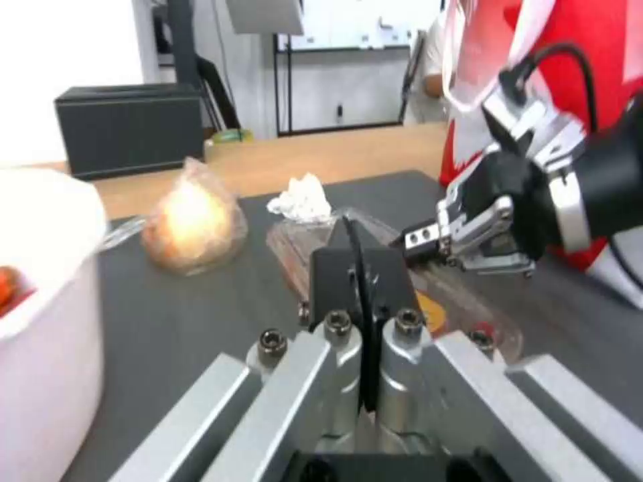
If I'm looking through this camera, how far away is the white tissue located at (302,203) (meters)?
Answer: 0.391 meters
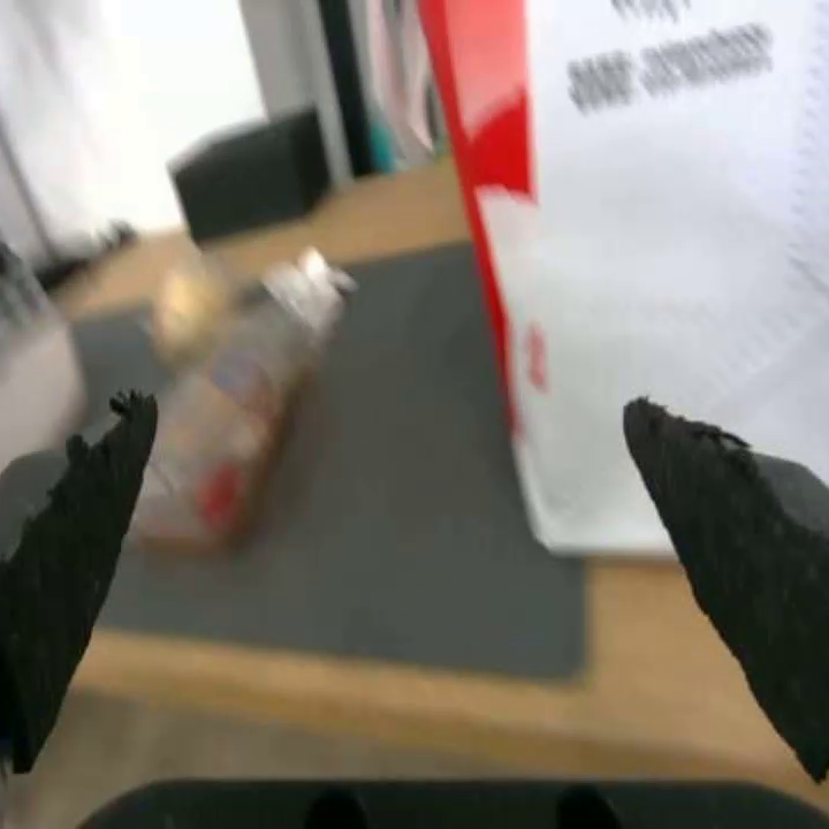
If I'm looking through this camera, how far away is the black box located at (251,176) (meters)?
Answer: 0.788 meters
